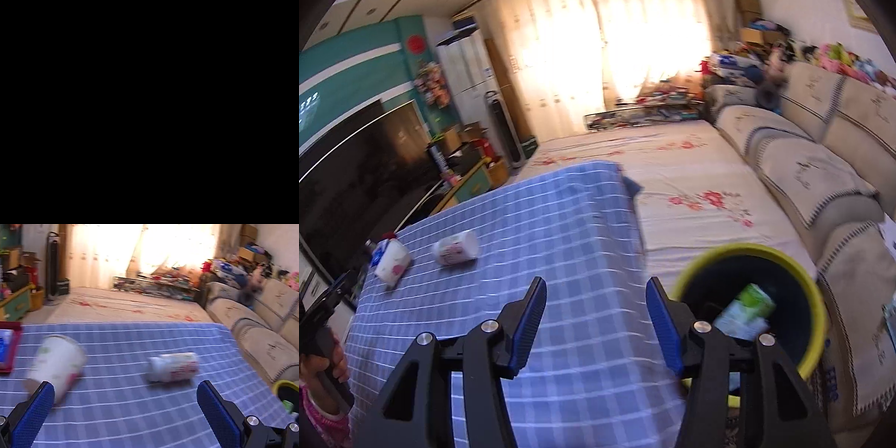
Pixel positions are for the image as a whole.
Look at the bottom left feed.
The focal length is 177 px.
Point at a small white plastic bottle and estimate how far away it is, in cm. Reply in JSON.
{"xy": [173, 366], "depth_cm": 25.8}
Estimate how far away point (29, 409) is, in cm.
7.5
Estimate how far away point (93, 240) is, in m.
2.339
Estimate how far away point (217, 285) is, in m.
1.948
